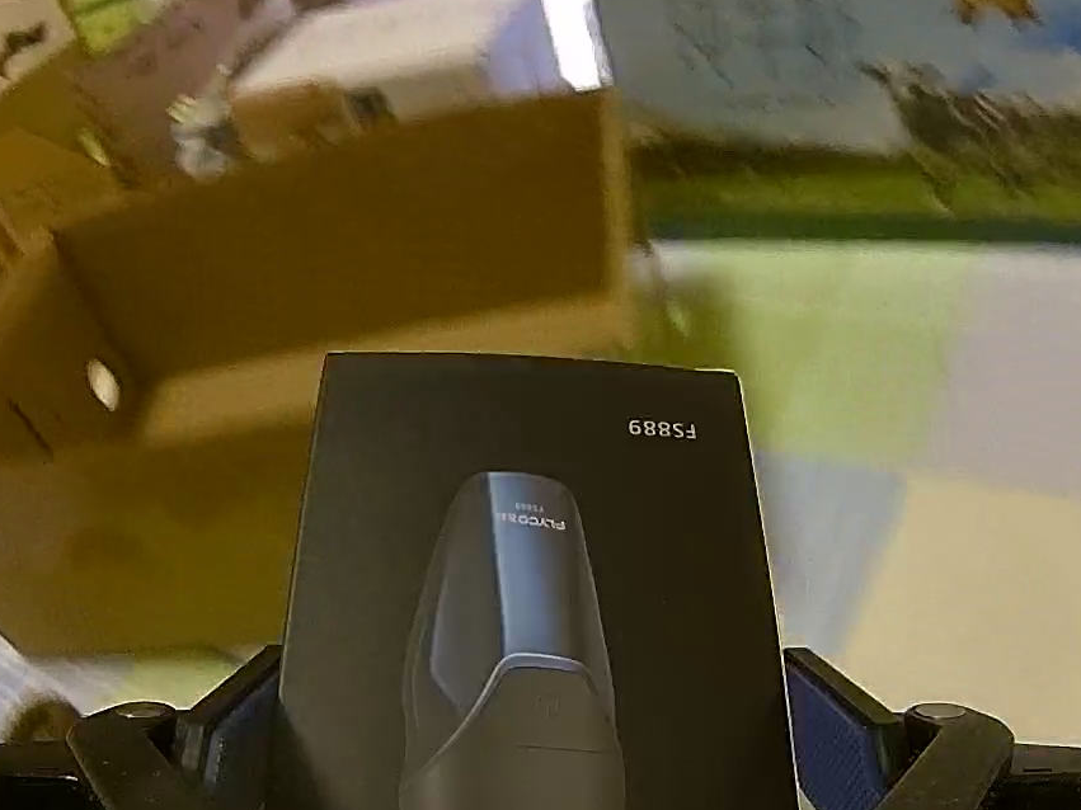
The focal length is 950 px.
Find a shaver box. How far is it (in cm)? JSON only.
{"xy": [530, 719], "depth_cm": 10.3}
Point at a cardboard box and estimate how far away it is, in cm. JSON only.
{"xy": [107, 460], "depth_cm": 30.9}
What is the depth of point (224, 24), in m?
1.26
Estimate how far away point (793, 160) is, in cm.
46.6
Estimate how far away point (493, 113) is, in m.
0.43
